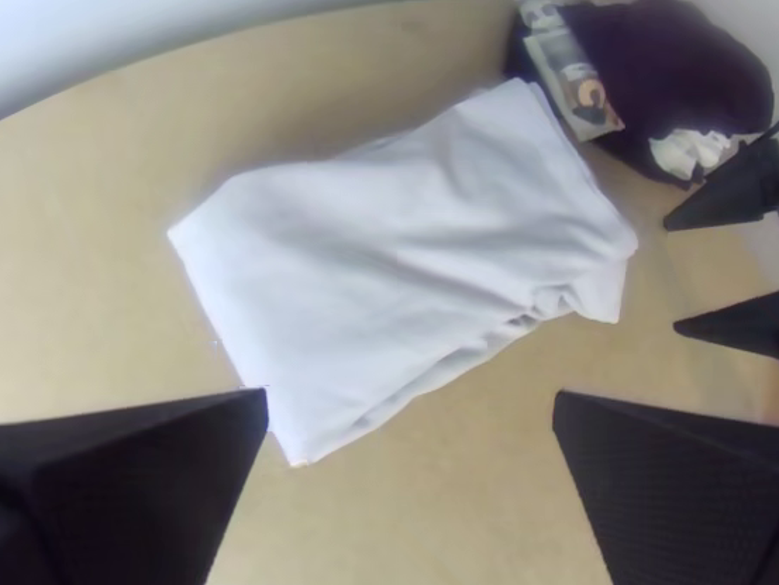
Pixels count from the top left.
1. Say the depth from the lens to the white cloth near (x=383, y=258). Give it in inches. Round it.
11 in or so.
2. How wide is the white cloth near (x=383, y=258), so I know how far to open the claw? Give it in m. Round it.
roughly 0.16 m
